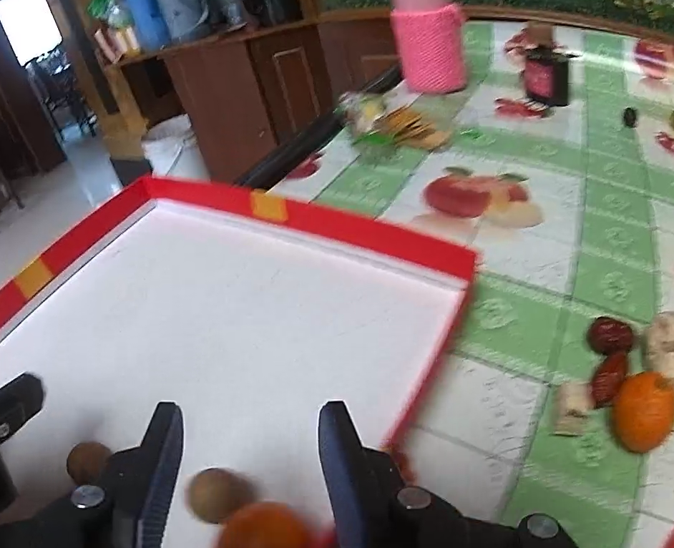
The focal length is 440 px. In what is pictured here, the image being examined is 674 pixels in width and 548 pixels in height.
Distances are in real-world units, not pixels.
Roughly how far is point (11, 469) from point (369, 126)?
0.34m

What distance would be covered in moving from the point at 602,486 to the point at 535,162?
0.27m

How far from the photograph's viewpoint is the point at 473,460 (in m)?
0.16

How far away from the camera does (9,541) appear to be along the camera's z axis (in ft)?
0.17

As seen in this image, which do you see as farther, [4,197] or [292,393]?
[4,197]

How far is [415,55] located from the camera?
0.45 m

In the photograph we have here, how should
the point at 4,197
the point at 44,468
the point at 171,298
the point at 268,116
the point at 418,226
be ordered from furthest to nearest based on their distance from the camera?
the point at 4,197 → the point at 268,116 → the point at 418,226 → the point at 171,298 → the point at 44,468

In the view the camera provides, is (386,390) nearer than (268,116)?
Yes

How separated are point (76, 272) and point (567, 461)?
0.32 metres

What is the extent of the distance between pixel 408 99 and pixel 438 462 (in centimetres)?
41.8

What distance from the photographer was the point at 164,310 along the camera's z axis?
0.24 metres

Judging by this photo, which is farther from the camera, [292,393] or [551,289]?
[551,289]

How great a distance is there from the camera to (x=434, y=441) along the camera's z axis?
0.17 metres

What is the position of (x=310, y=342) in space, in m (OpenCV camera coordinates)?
(-0.013, 0.033, 0.214)

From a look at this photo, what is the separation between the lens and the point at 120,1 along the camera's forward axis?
1426 mm

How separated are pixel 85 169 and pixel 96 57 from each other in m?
1.28

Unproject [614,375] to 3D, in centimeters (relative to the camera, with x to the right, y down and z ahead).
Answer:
(12.7, 4.1, 16.6)

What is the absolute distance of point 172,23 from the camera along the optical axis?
1333mm

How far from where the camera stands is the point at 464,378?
0.20 m

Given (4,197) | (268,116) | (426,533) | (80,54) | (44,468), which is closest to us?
(426,533)

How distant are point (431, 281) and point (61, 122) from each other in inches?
182.65

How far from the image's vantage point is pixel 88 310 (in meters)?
0.25

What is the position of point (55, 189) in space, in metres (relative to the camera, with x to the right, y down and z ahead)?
(-1.945, -0.642, 2.606)
